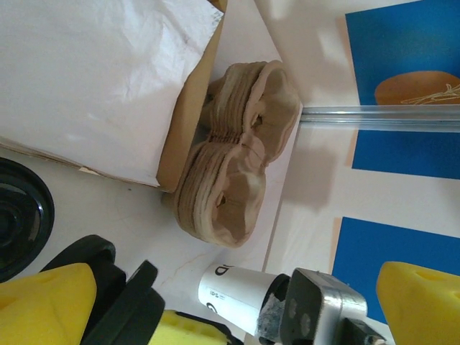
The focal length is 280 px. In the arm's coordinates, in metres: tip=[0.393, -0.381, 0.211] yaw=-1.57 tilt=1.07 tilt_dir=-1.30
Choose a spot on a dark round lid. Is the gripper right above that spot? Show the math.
Dark round lid: at (18, 215)
Going straight down, the gripper lands at: (101, 235)
Error right in the image ≈ 0.007 m, after correcting for the viewing angle (in raw pixels, the point is left of the landing spot)
Error up in the image ≈ -0.010 m, after correcting for the viewing angle (in raw pixels, the point is above the landing spot)
Image right, in the arm's axes = (cos(yaw), sin(yaw)) = (cos(-1.57), sin(-1.57)) = (0.001, -1.000)
Image up, in the arm's axes = (-sin(yaw), cos(yaw)) = (1.000, 0.001)
Move = error right · image right + error up · image up = 0.007 · (0.001, -1.000) + (-0.010) · (1.000, 0.001) = (-0.010, -0.007) m
Goal = tip + move = (0.393, -0.381) + (-0.010, -0.007) = (0.383, -0.388) m
Length of the move = √((-0.010)² + (-0.007)²) = 0.012 m
Lined up (within 0.02 m)? 0.012 < 0.02, so yes
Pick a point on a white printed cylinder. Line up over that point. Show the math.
White printed cylinder: at (233, 291)
Going straight down, the gripper lands at: (101, 235)
Error right in the image ≈ 0.210 m
Error up in the image ≈ -0.174 m
Image right, in the arm's axes = (cos(yaw), sin(yaw)) = (cos(-1.57), sin(-1.57)) = (0.001, -1.000)
Image up, in the arm's axes = (-sin(yaw), cos(yaw)) = (1.000, 0.001)
Move = error right · image right + error up · image up = 0.210 · (0.001, -1.000) + (-0.174) · (1.000, 0.001) = (-0.174, -0.210) m
Goal = tip + move = (0.393, -0.381) + (-0.174, -0.210) = (0.219, -0.591) m
Length of the move = √((-0.174)² + (-0.210)²) = 0.273 m
Lined up to begin with (within 0.02 m)? 0.273 ≥ 0.02, so no
